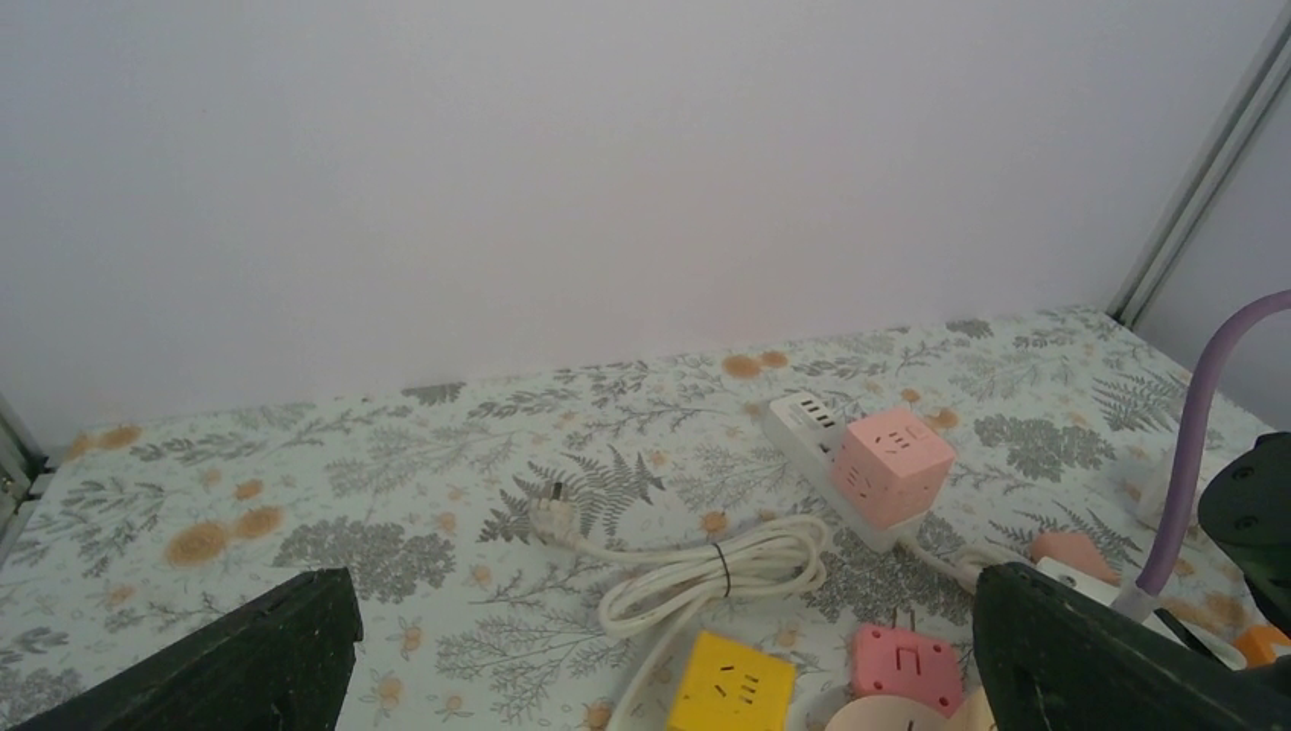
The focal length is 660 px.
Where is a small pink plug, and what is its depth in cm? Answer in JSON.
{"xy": [903, 661], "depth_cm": 42.5}
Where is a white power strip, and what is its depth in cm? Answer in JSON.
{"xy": [804, 430], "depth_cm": 57.6}
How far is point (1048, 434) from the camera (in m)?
0.636
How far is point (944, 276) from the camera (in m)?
0.738
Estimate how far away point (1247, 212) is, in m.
0.711
